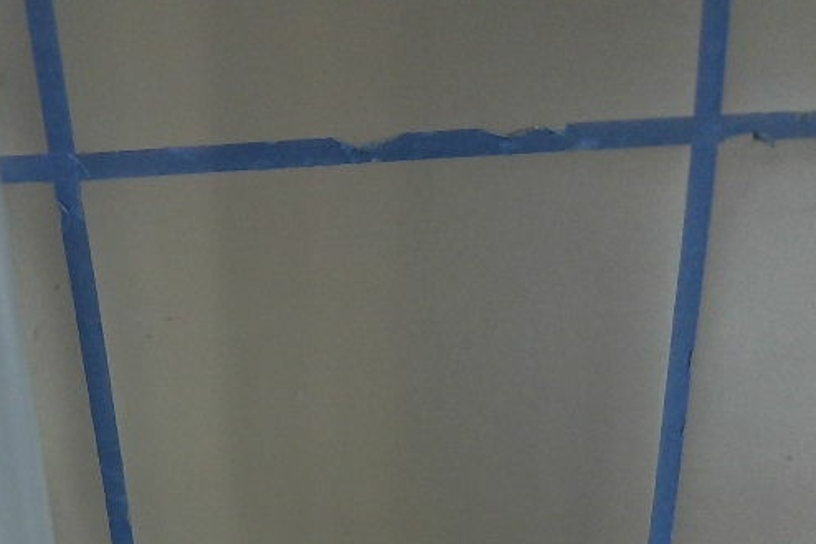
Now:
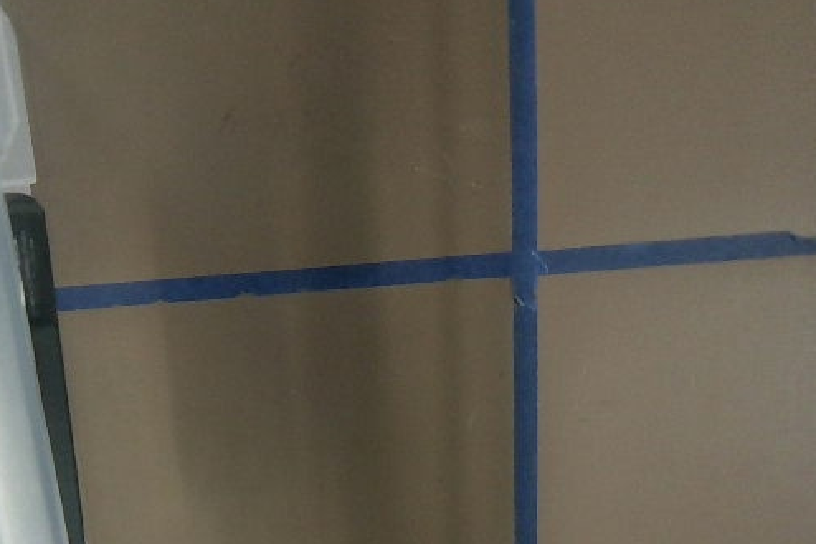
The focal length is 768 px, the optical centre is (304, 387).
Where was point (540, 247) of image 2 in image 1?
[78, 149]
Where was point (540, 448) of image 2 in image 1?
[111, 366]
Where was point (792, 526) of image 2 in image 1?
[373, 447]
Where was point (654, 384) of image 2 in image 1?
[217, 299]
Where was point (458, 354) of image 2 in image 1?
[10, 265]
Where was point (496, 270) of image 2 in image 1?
[35, 173]
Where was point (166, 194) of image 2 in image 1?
out of view
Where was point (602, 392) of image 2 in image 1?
[164, 307]
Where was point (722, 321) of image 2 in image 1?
[277, 233]
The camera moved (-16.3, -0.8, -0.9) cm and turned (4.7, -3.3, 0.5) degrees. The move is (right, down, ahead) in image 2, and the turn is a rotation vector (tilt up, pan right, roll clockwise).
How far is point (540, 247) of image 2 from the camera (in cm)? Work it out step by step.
Same point in image 1: (78, 149)
Lens distortion: small
Corrected for the turn = (78, 149) rotated by (-4.7, 3.3, -0.5) degrees = (128, 221)
Disparity in x = 128 - 540 = -412 px
Pixels from centre = 128 - 304 = -176 px
Depth = (focal length · move right - pixels from centre · move ahead) / disparity = (768 · (-16.3) - (-176) · (-0.9)) / (-412) = (-12518.4 - 158.4) / (-412) = -12676.8 / (-412) = 30.8 cm
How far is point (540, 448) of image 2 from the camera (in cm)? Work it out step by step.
Same point in image 1: (111, 366)
Lens distortion: small
Corrected for the turn = (111, 366) rotated by (-4.7, 3.3, -0.5) degrees = (157, 430)
Disparity in x = 157 - 540 = -383 px
Pixels from centre = 157 - 304 = -147 px
Depth = (focal length · move right - pixels from centre · move ahead) / disparity = (768 · (-16.3) - (-147) · (-0.9)) / (-383) = (-12518.4 - 132.3) / (-383) = -12650.7 / (-383) = 33.0 cm
